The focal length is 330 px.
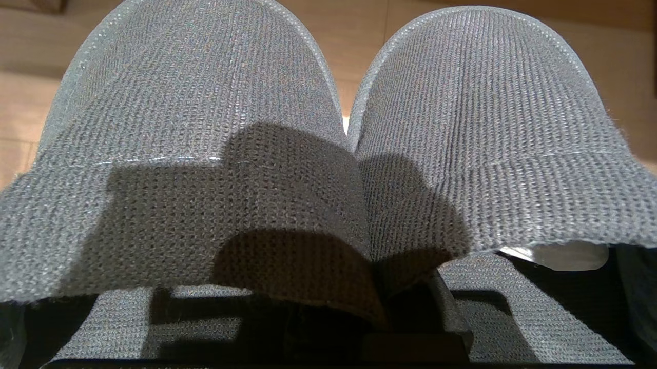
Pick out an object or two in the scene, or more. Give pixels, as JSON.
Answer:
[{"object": "grey slippers", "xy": [329, 154]}]

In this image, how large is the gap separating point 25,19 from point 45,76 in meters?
0.116

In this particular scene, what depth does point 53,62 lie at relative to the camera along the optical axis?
23.59 inches

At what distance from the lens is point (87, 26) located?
60.2 centimetres

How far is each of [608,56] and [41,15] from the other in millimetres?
1076

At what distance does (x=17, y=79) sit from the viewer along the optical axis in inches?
23.38

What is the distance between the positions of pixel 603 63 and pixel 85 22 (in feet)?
3.233

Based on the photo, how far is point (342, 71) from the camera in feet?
2.026

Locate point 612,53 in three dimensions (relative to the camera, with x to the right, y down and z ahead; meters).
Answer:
(0.551, -0.252, 0.631)

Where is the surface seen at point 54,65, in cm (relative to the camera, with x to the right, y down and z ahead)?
(-50.2, -21.6, 59.9)

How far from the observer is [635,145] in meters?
0.614

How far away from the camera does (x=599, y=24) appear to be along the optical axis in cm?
63.7

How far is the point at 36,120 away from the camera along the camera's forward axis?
1.924ft

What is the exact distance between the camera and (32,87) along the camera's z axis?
0.593 metres
